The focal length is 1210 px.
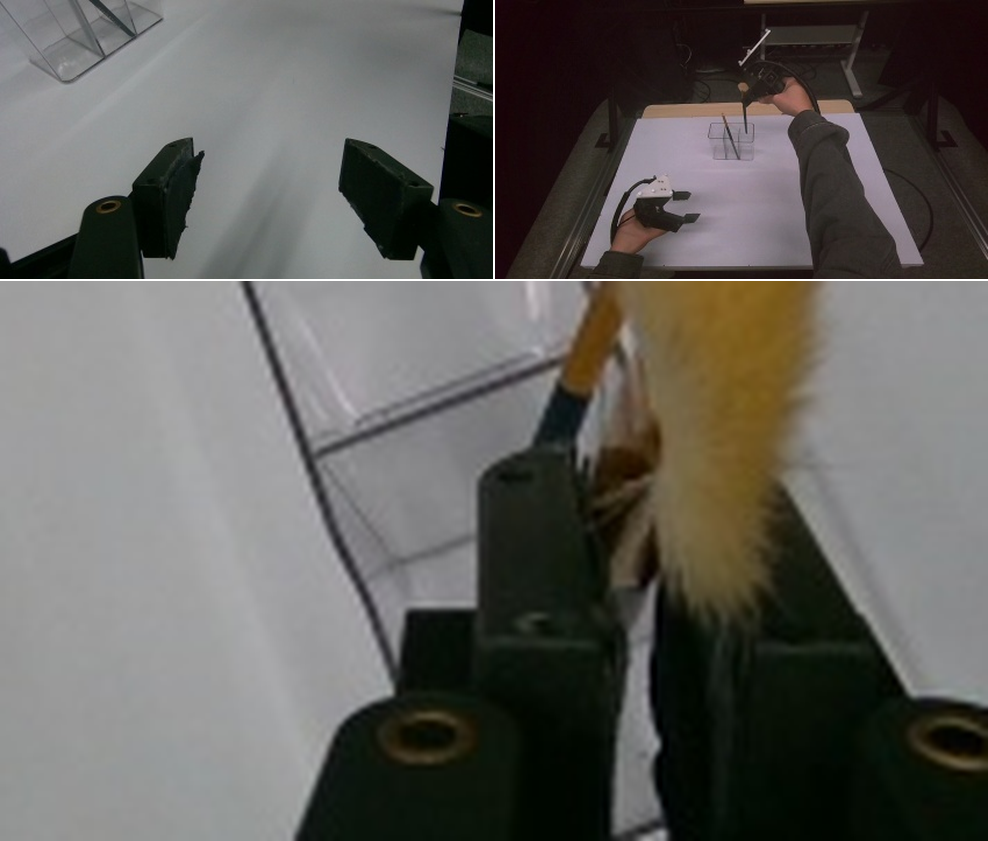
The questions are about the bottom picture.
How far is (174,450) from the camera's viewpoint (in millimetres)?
331

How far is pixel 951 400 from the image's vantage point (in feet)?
1.051

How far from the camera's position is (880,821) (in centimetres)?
6.8

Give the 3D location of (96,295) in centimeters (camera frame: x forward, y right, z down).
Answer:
(34.3, -11.4, -7.7)

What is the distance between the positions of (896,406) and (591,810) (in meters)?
0.267

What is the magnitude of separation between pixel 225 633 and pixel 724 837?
254mm

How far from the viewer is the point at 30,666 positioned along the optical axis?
321mm

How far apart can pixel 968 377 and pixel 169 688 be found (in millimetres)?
227

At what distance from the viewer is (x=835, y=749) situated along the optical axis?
0.253 feet

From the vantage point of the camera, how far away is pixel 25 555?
32.7 centimetres

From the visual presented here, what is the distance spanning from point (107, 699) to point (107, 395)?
0.278 feet

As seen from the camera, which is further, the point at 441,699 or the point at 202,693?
the point at 202,693

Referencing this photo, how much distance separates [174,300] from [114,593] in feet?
0.281

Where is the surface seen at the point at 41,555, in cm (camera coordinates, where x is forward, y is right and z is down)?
(32.7, -12.2, -0.2)

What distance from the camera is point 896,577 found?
0.311 m

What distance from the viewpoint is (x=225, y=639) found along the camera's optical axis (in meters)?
0.318

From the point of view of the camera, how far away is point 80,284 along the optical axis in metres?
0.344

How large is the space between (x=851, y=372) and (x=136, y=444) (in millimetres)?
197

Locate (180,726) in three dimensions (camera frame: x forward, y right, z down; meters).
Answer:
(0.314, -0.080, 0.042)
